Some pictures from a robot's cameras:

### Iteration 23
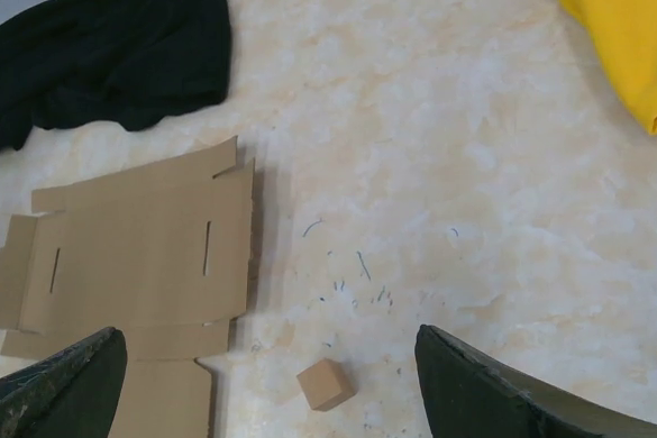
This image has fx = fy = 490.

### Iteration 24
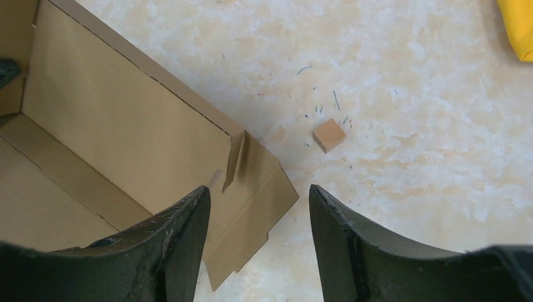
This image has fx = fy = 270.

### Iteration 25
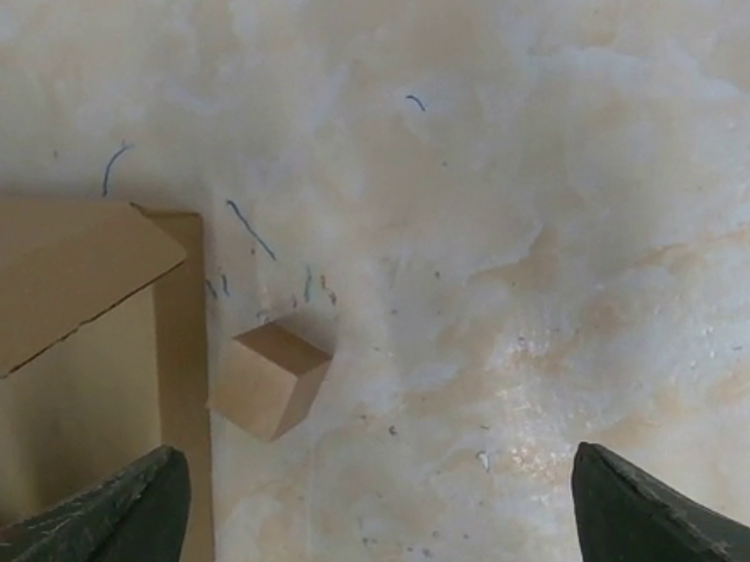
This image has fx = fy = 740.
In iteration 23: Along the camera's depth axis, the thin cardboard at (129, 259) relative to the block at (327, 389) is farther.
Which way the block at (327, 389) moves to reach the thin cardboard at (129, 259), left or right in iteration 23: left.
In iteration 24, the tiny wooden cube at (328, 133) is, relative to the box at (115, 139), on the right.
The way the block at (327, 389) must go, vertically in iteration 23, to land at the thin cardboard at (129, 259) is up.
